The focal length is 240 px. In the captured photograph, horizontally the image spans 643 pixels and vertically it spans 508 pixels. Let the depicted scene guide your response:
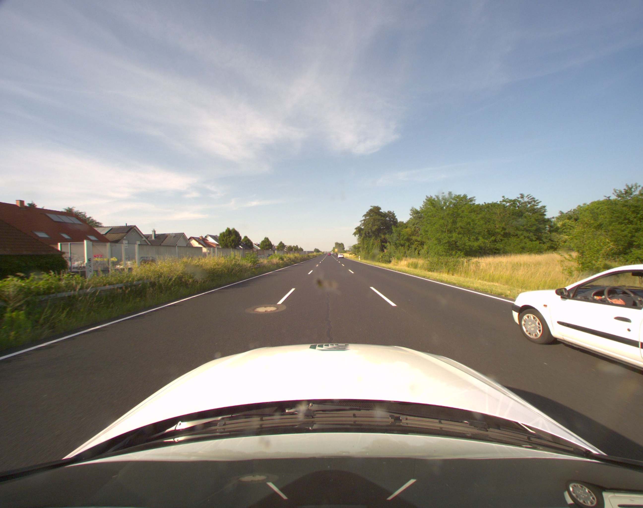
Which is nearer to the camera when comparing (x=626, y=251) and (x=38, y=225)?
(x=626, y=251)

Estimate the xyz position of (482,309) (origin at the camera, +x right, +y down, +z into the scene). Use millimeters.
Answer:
(4148, 1491, 6373)

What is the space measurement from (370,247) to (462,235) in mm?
25138

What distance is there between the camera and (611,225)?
18.6 m

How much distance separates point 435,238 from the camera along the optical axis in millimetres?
30304

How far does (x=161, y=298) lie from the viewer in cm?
837

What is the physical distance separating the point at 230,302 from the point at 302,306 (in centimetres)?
255

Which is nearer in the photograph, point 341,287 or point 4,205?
point 341,287

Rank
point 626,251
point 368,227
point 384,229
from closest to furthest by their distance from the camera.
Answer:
point 626,251 → point 368,227 → point 384,229

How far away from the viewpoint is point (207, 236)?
259ft

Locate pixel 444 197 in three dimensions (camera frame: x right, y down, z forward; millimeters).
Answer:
(14867, -6896, 30295)

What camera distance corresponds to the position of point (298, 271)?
21.5 metres

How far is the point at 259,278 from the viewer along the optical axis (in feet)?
52.4

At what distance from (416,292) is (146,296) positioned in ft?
31.8

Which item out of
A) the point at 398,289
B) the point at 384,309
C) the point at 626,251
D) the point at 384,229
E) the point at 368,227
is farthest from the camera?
the point at 384,229

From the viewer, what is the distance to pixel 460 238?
29.8 meters

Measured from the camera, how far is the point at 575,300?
137 inches

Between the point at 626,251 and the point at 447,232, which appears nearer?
the point at 626,251

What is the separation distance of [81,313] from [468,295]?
1122 centimetres

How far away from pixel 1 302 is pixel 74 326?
1266 millimetres

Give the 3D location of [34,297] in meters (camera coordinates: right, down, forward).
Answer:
(-6.33, 0.96, 5.21)

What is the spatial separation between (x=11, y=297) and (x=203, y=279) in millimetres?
6153

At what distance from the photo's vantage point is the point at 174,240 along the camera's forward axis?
2219 inches
